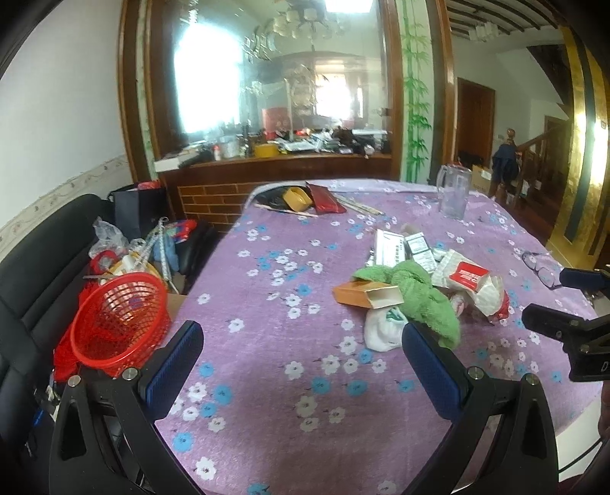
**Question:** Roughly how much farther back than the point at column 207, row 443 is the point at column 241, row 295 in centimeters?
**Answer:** around 19.9 cm

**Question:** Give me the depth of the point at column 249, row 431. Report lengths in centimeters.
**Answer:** around 18.6 cm

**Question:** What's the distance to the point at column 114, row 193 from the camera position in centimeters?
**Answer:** around 87.6 cm

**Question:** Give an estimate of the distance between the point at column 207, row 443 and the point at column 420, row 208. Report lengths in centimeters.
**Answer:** around 69.7 cm

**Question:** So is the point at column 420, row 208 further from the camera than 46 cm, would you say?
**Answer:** yes

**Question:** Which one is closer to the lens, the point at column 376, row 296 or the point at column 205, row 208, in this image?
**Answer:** the point at column 376, row 296

